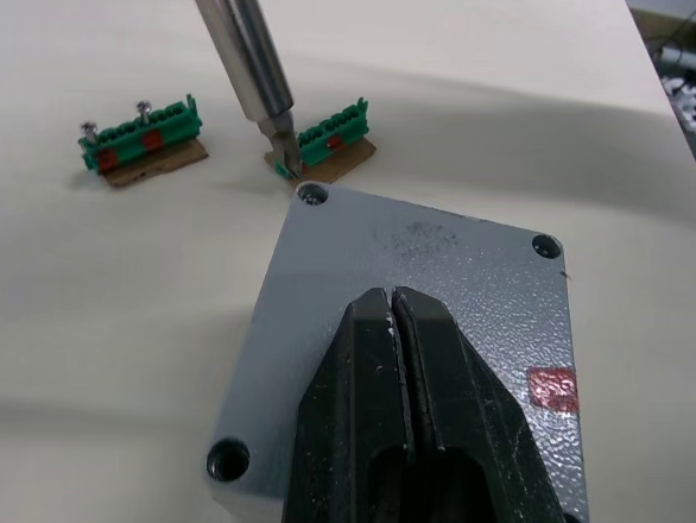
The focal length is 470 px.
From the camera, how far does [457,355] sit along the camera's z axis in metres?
0.073

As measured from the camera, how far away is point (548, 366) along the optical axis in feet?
0.326

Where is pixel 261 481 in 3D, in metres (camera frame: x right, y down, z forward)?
(-0.014, 0.037, 0.078)

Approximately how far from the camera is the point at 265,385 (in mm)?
89

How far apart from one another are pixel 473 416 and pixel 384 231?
0.060 m

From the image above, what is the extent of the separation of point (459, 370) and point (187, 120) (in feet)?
0.552

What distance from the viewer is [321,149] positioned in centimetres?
19.8

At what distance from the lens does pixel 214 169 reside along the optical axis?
205 millimetres

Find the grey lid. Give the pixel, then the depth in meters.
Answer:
[438, 279], 0.106 meters

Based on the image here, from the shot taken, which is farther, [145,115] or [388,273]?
[145,115]

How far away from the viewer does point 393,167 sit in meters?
0.220

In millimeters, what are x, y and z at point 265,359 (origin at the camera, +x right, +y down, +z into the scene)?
(-16, 20, 93)

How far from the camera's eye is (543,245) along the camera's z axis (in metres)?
0.123

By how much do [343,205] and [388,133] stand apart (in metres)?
0.124

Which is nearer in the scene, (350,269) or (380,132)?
(350,269)

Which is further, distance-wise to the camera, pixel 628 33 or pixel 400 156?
pixel 628 33

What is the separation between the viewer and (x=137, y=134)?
0.183m

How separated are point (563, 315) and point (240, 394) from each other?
74 mm
